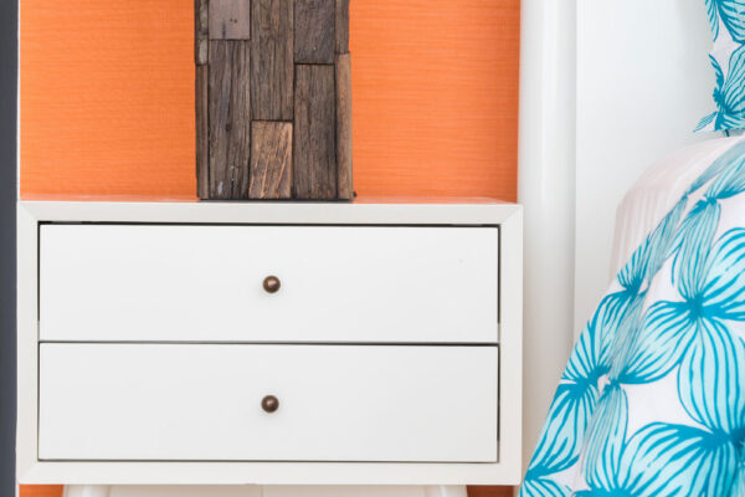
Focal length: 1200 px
Estimate depth: the upper drawer at pixel (237, 273).
Answer:
1.24 m.
Measure longest side of the two-drawer nightstand at pixel (271, 343).
Answer:
0.51 m.
For a 0.03 m opening, is the rustic wooden plank at pixel (229, 119) narrow enough?
Answer:
No.
Which object is longer along its longest side, the upper drawer at pixel (237, 273) or the rustic wooden plank at pixel (229, 119)?
Answer:
The upper drawer.
how long the drawer front at pixel (236, 392) in real life
Answer:
0.47 m.
How far is the rustic wooden plank at pixel (229, 119) away from the two-drawer nightstand at pixel (271, 343)?
Answer:
0.24 m.
Say the depth of the rustic wooden plank at pixel (229, 119).
Answer:
1.27 m.
